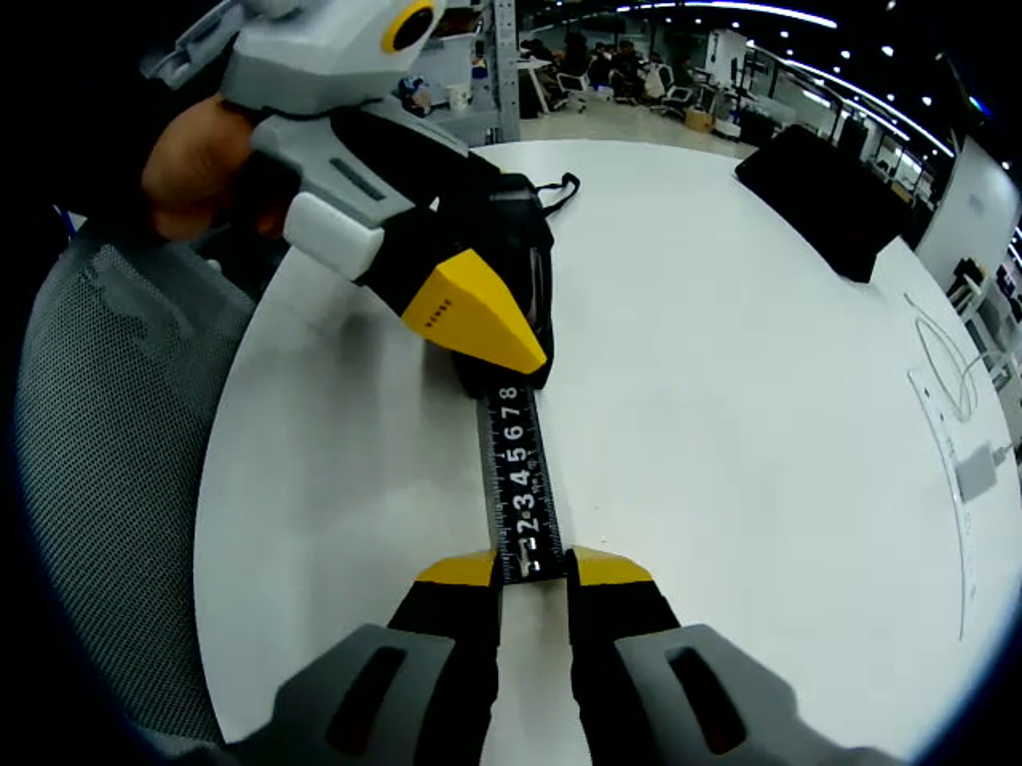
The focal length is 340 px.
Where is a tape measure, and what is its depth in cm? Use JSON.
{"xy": [519, 498], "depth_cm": 12.0}
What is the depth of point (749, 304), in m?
0.19
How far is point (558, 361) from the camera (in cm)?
17.2
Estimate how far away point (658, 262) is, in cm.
21.5
